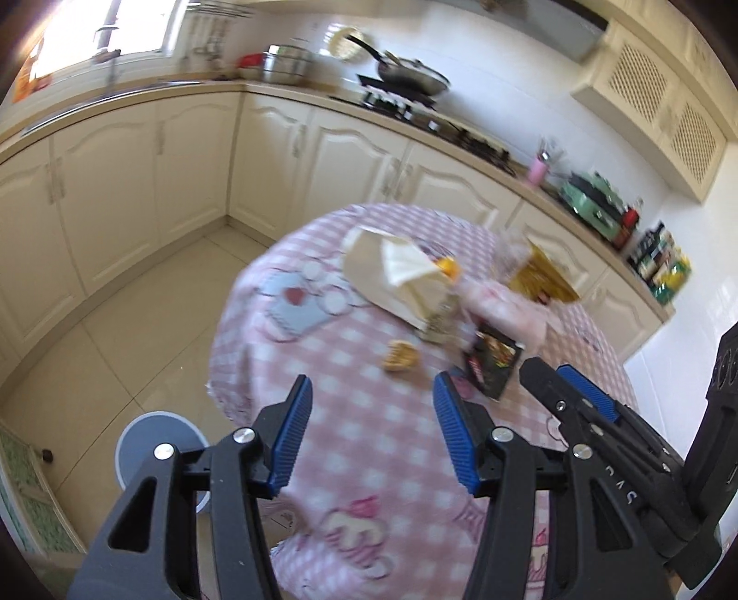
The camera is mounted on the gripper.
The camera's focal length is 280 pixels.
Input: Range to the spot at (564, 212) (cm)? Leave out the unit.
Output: 76.8
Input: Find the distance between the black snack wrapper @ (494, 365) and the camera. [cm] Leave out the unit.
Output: 23.3
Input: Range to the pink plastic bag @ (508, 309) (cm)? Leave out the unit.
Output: 25.6
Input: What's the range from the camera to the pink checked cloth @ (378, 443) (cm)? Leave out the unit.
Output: 16.4
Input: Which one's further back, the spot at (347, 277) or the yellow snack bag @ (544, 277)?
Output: yellow snack bag @ (544, 277)
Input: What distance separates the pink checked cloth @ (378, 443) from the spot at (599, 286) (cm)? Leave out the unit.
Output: 104.1
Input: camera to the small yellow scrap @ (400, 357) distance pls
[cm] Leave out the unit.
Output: 20.5
